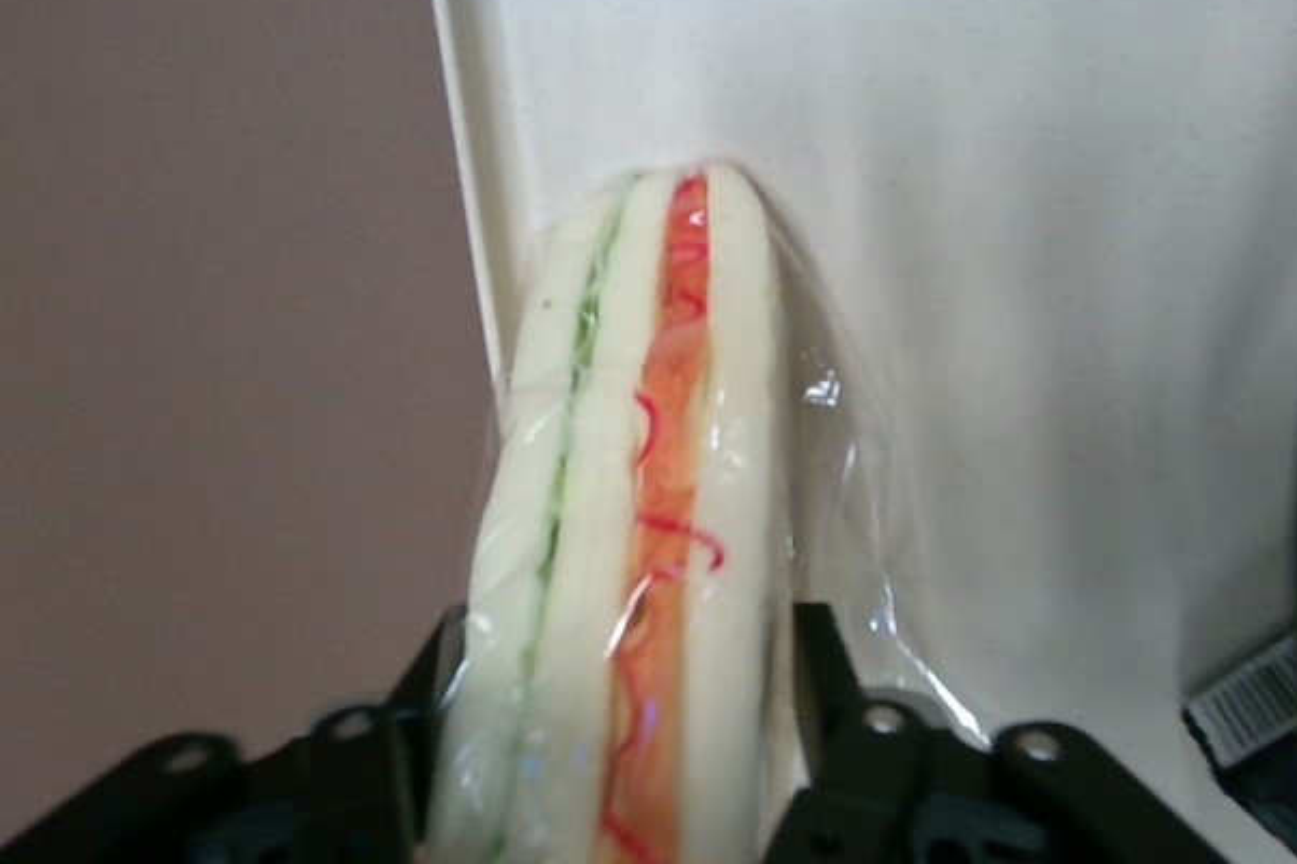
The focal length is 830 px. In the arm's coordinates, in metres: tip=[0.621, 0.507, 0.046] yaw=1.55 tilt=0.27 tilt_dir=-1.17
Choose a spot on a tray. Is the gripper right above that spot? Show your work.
Tray: pixel (1046, 82)
Going straight down, the gripper lands at: (647, 633)
Gap right in the picture: about 0.070 m
Gap up in the picture: about 0.098 m
Picture right, in the arm's axes = (cos(yaw), sin(yaw)) = (cos(1.55), sin(1.55)) = (0.021, 1.000)
Picture up, in the arm's axes = (-sin(yaw), cos(yaw)) = (-1.000, 0.021)
Move = gap right * picture right + gap up * picture up = 0.070 * (0.021, 1.000) + 0.098 * (-1.000, 0.021) = (-0.097, 0.072) m
Goal = tip + move = (0.621, 0.507) + (-0.097, 0.072) = (0.524, 0.579) m
Distance to move = sqrt((-0.097)^2 + 0.072^2) = 0.121 m
Lined up (within 0.02 m)? 0.121 >= 0.02, so no
